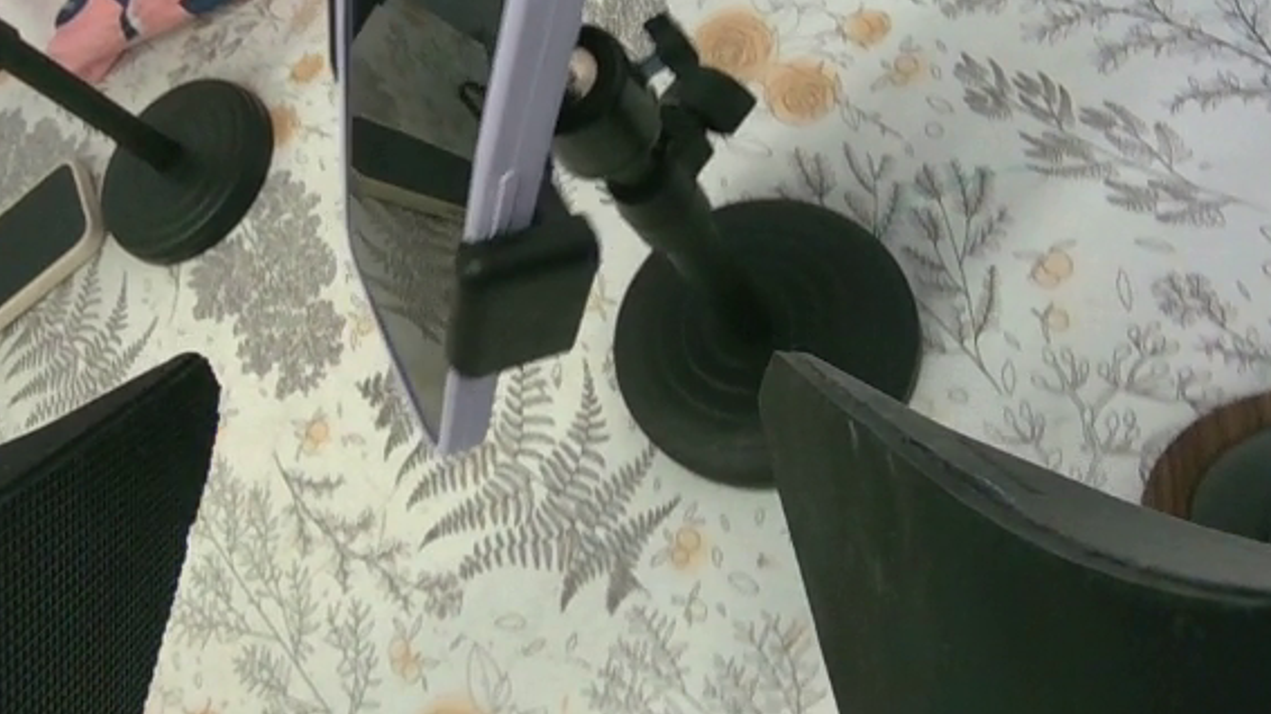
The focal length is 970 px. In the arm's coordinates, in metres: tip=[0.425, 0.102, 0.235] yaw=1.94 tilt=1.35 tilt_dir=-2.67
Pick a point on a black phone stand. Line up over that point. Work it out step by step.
Black phone stand: pixel (782, 248)
Where the gripper would land: (774, 572)
Error right in the image ≈ 0.020 m
Error up in the image ≈ 0.115 m
Image right, in the arm's axes = (cos(yaw), sin(yaw)) = (cos(1.94), sin(1.94)) = (-0.361, 0.933)
Image up, in the arm's axes = (-sin(yaw), cos(yaw)) = (-0.933, -0.361)
Move = error right · image right + error up · image up = 0.020 · (-0.361, 0.933) + 0.115 · (-0.933, -0.361) = (-0.115, -0.023) m
New position = tip + move = (0.425, 0.102) + (-0.115, -0.023) = (0.310, 0.079) m
Distance to move = √((-0.115)² + (-0.023)²) = 0.117 m
Already lined up (within 0.02 m)? 0.117 ≥ 0.02, so no
